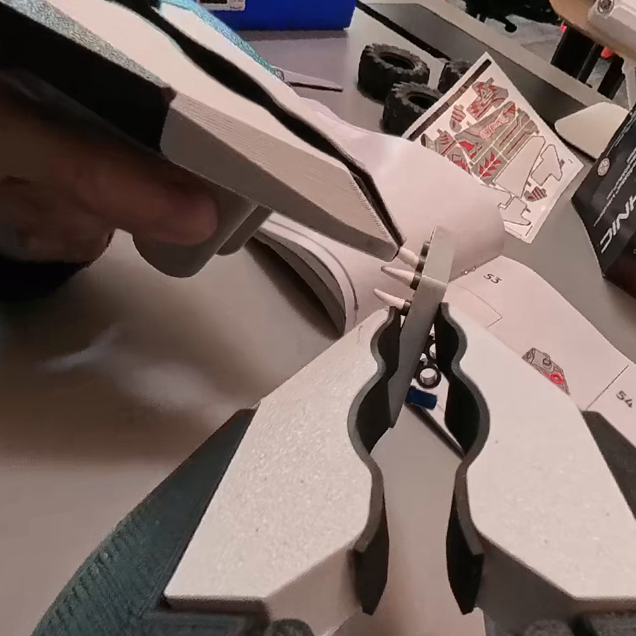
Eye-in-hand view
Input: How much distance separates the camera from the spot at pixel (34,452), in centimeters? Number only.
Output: 17.9
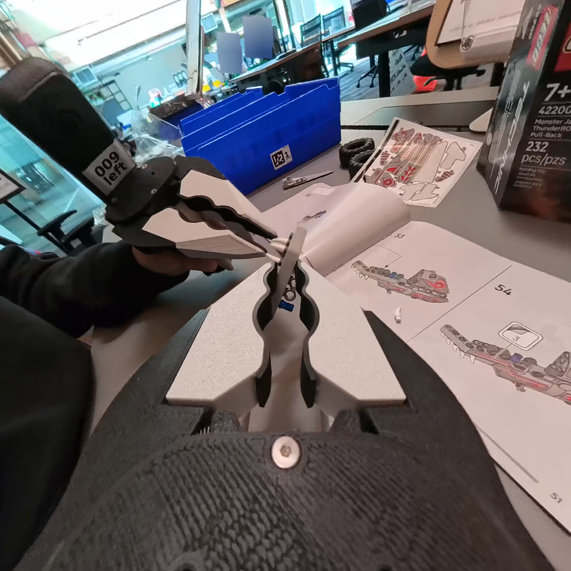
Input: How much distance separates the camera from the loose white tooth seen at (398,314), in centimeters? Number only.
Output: 18.3
